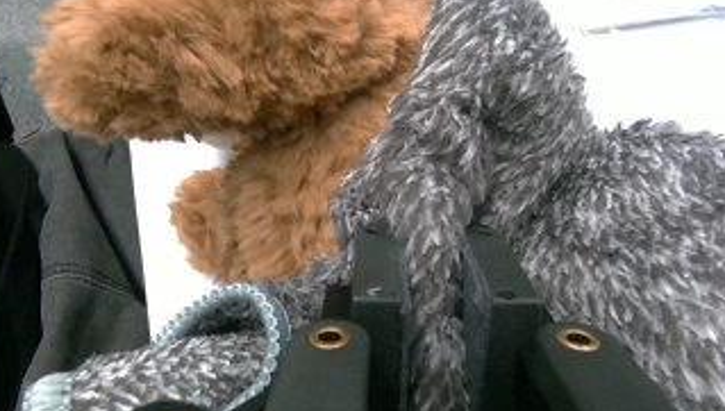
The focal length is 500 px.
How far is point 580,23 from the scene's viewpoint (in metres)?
0.351

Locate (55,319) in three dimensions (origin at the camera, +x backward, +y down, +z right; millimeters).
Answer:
(-293, 68, -182)

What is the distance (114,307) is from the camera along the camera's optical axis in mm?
322

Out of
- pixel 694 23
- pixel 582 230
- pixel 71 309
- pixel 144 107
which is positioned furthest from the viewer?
pixel 694 23

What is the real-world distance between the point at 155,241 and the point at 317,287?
0.169 meters

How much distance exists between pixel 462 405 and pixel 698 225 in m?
0.055

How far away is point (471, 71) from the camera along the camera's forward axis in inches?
3.72

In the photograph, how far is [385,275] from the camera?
0.078m

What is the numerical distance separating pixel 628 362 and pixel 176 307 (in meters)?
0.197

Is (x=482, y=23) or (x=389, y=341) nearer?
(x=389, y=341)

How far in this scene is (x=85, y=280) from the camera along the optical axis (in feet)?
1.022

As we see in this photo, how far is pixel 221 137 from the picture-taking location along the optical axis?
6.94 inches

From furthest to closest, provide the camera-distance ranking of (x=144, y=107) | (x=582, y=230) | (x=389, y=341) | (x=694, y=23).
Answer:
(x=694, y=23)
(x=144, y=107)
(x=582, y=230)
(x=389, y=341)

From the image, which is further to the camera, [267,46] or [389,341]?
[267,46]

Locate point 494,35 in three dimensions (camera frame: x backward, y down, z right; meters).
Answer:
(-0.095, -0.033, 0.025)

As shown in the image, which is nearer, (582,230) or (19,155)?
(582,230)

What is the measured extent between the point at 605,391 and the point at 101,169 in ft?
1.349

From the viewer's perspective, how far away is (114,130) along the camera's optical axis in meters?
0.159

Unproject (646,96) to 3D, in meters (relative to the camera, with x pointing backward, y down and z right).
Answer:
(-0.317, -0.071, 0.185)

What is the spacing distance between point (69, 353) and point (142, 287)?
64mm

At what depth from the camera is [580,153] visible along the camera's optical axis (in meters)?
0.100

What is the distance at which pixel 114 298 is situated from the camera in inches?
12.75

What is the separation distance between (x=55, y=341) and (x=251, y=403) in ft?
0.928
